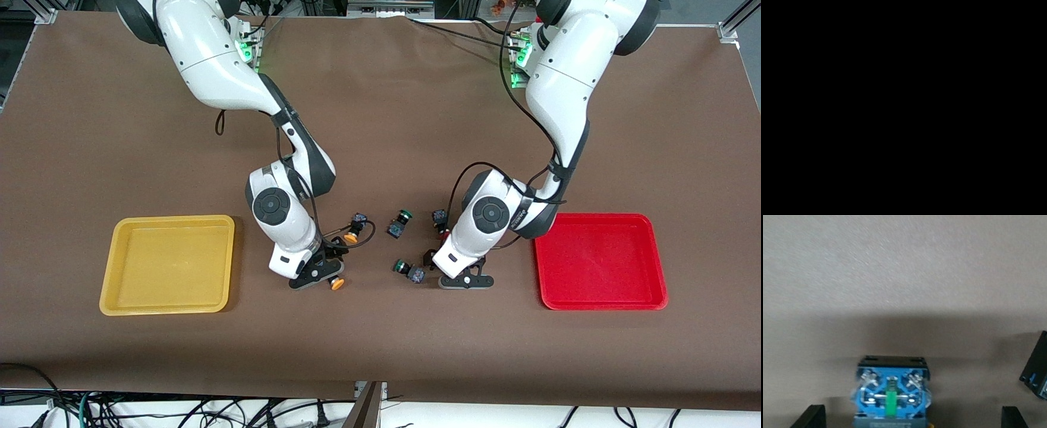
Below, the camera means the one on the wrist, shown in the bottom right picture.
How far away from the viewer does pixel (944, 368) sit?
169 mm.
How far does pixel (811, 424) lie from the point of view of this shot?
142 mm.
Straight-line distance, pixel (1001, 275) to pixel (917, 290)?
49 mm.
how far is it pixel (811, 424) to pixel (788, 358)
43 mm.
